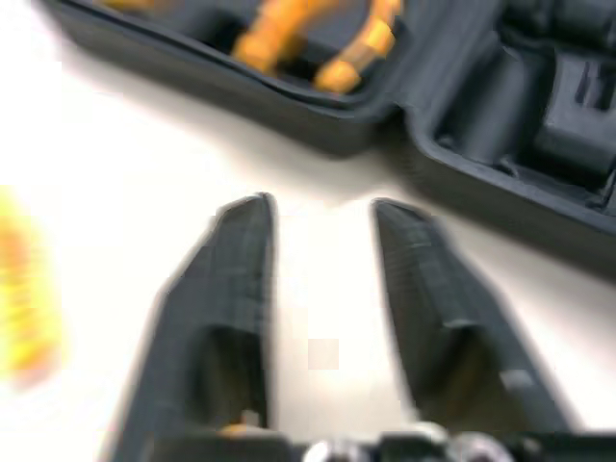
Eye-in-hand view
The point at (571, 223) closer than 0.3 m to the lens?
Yes
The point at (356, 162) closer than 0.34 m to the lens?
Yes
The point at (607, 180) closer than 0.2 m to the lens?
Yes
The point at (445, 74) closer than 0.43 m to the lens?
Yes
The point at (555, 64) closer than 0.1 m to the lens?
No
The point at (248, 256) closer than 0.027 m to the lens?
No
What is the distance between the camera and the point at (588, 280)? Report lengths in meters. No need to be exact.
0.14
